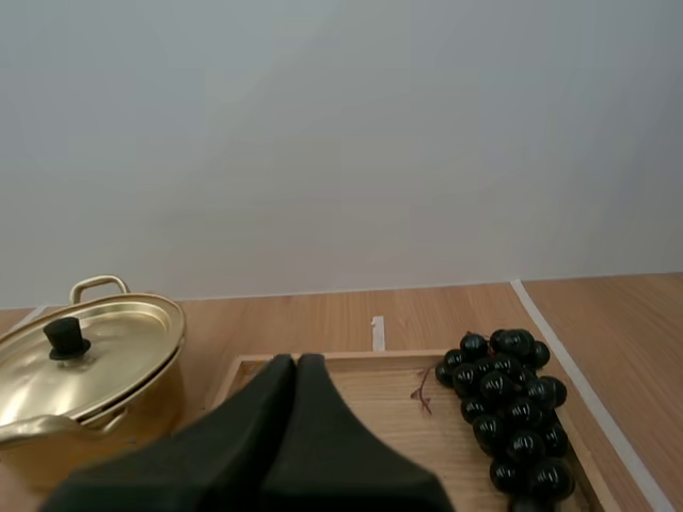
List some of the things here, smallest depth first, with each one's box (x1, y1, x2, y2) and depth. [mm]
- black grape bunch: [435, 329, 575, 512]; 254 mm
- gold metal pot: [0, 275, 185, 491]; 289 mm
- wooden tray: [213, 350, 620, 512]; 344 mm

